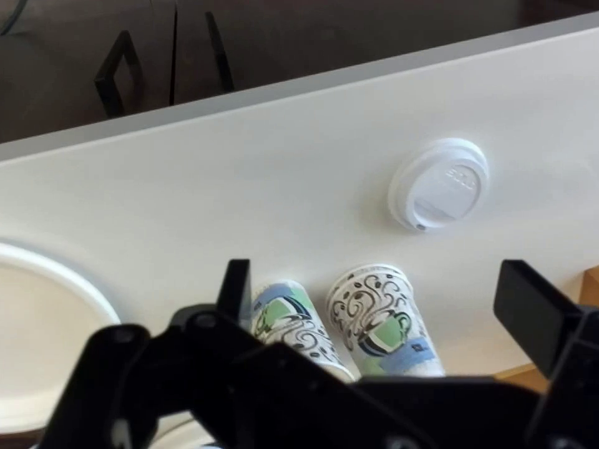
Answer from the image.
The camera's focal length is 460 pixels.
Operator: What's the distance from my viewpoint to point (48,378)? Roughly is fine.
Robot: 43 cm
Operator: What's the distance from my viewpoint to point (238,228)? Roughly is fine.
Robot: 39 cm
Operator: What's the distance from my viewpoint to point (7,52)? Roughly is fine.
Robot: 76 cm
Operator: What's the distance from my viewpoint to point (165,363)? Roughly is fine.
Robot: 11 cm
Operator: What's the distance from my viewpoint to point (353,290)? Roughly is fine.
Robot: 43 cm
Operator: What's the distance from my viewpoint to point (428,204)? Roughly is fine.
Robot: 41 cm
